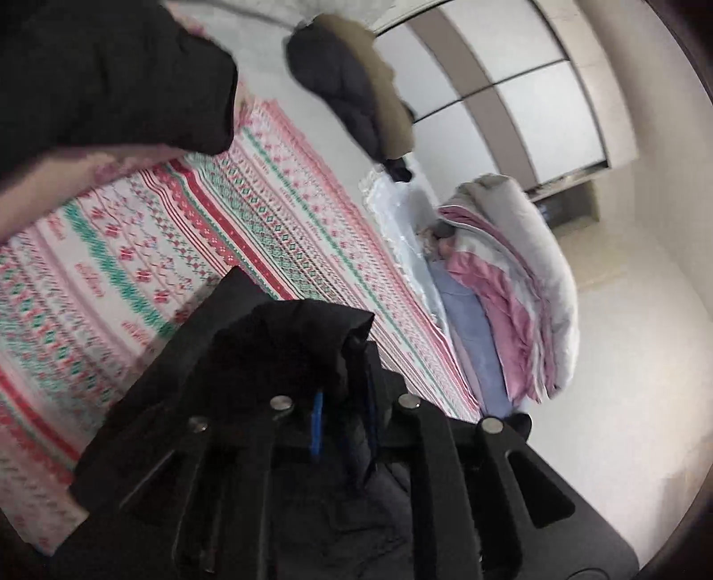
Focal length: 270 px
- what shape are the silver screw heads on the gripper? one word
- round
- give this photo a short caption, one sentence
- a black gripper works over dark fabric on a patterned cloth, with folded bedding and a cabinet in the background.
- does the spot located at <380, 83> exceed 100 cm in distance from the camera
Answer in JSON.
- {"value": false}
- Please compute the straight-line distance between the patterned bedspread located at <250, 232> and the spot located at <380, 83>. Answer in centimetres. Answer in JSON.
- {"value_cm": 66.7}
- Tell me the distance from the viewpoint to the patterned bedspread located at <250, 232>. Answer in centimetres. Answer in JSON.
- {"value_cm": 30.1}
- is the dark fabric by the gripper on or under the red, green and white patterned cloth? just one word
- on
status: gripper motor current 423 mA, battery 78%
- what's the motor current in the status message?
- 423 mA
